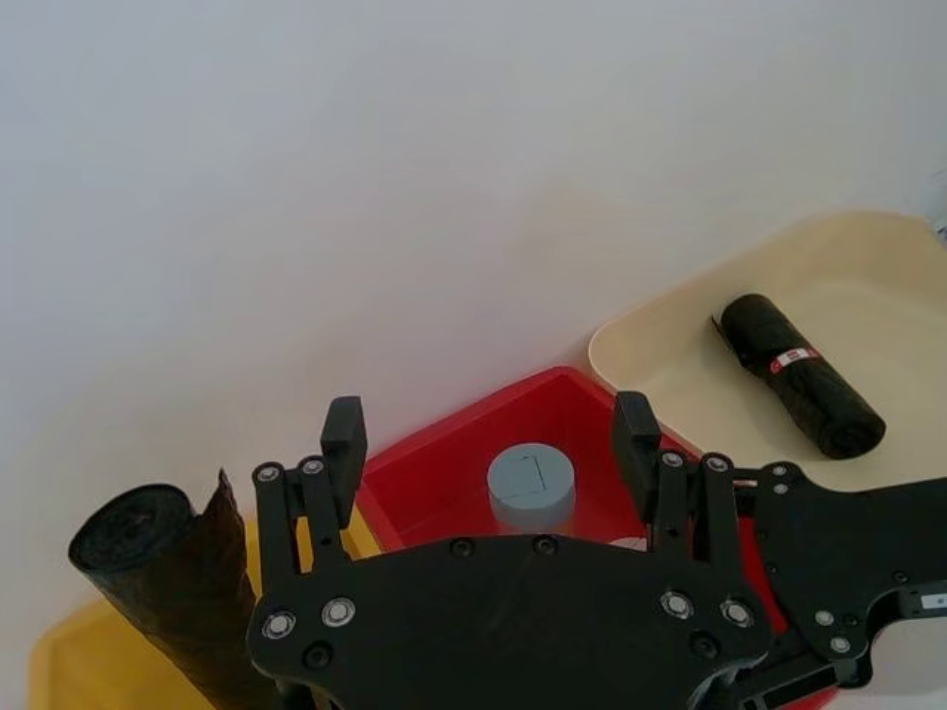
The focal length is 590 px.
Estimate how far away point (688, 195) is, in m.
0.444
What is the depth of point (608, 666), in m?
0.090
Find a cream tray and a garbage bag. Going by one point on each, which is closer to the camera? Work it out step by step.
Cream tray: at (888, 252), depth ≈ 53.2 cm
Garbage bag: at (798, 374), depth ≈ 43.5 cm
Comparison: 43.5 < 53.2
Closer: garbage bag
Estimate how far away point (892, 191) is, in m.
0.583
